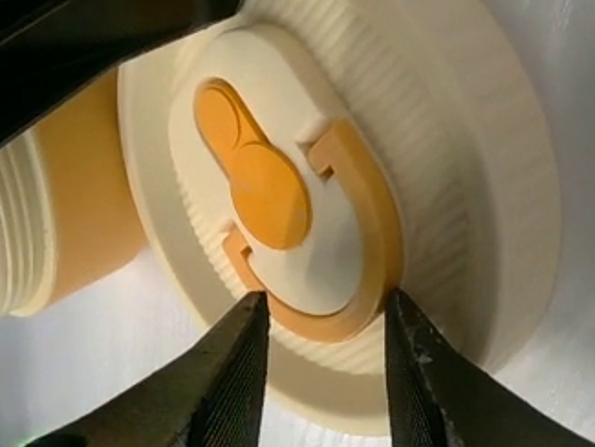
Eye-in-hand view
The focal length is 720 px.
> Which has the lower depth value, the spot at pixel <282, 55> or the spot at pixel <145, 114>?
the spot at pixel <282, 55>
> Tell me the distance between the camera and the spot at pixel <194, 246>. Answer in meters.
approx. 0.190 metres
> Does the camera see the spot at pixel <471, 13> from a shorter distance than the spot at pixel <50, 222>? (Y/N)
Y
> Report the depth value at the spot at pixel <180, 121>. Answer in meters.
approx. 0.171 metres
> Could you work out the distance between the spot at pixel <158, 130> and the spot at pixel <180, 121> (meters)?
approx. 0.012 metres
